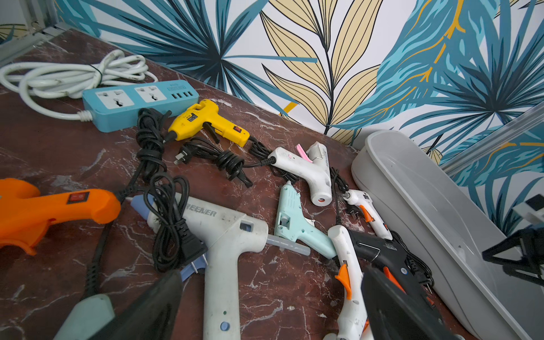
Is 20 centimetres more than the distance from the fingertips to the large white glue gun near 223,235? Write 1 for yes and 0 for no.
1
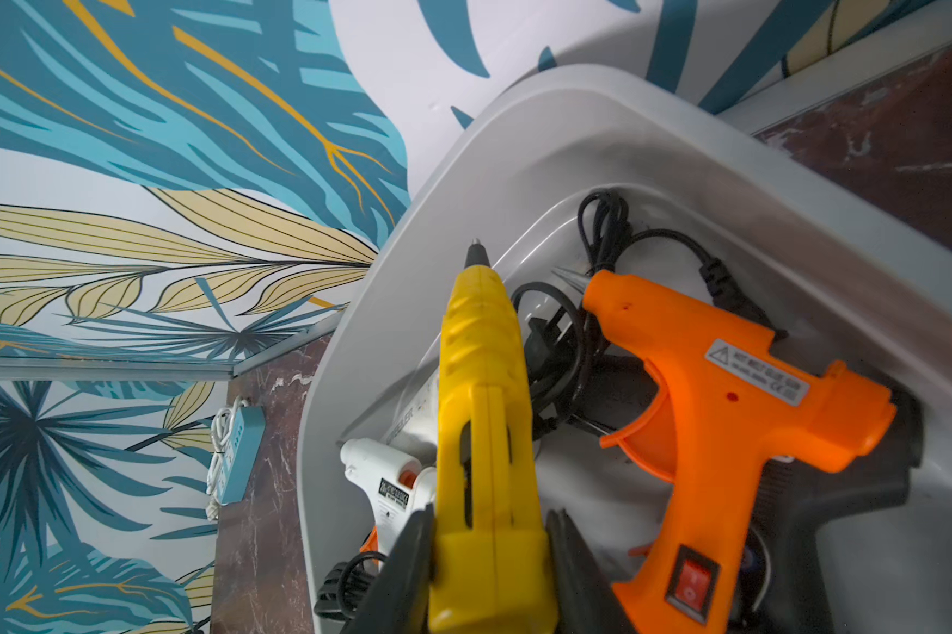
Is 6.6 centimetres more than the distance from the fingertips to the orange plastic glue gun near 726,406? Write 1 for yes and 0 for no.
0
